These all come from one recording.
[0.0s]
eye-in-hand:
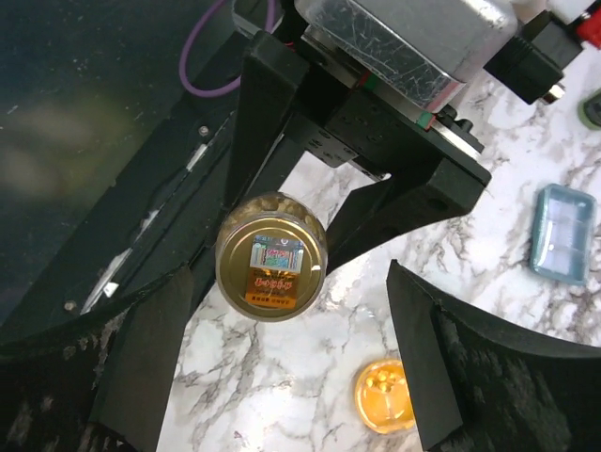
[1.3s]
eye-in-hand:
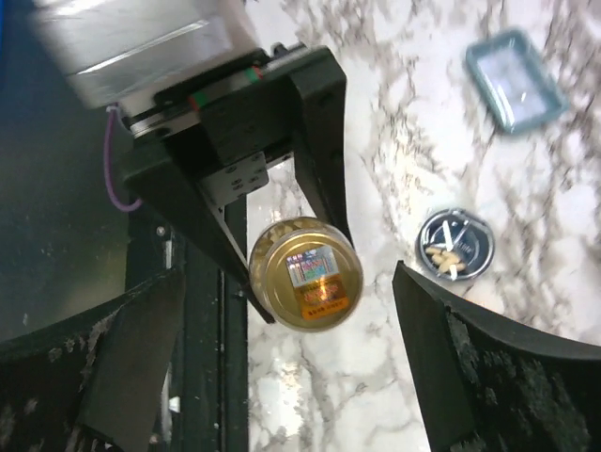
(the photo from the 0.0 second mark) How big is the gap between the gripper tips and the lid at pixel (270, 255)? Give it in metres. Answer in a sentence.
The distance separating the lid at pixel (270, 255) from the fingertips is 0.021 metres.

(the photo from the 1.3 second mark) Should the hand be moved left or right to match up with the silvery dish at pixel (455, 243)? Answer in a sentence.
To reach the silvery dish at pixel (455, 243), the hand has to go right.

